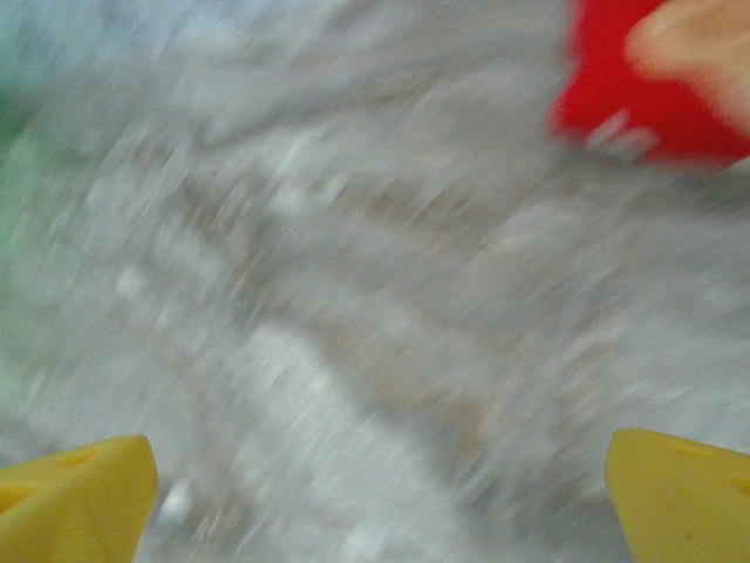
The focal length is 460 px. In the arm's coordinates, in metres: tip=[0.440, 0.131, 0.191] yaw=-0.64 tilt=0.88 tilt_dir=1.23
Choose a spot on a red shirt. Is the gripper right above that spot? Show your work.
Red shirt: at (639, 100)
Going straight down, the gripper lands at: (492, 459)
Error right in the image ≈ 0.097 m
Error up in the image ≈ 0.162 m
Image right, in the arm's axes = (cos(yaw), sin(yaw)) = (cos(-0.64), sin(-0.64)) = (0.802, -0.597)
Image up, in the arm's axes = (-sin(yaw), cos(yaw)) = (0.597, 0.802)
Move = error right · image right + error up · image up = 0.097 · (0.802, -0.597) + 0.162 · (0.597, 0.802) = (0.175, 0.072) m
Target = tip + move = (0.440, 0.131) + (0.175, 0.072) = (0.615, 0.203) m
Distance to move = √(0.175² + 0.072²) = 0.189 m
Lined up (within 0.02 m)? 0.189 ≥ 0.02, so no
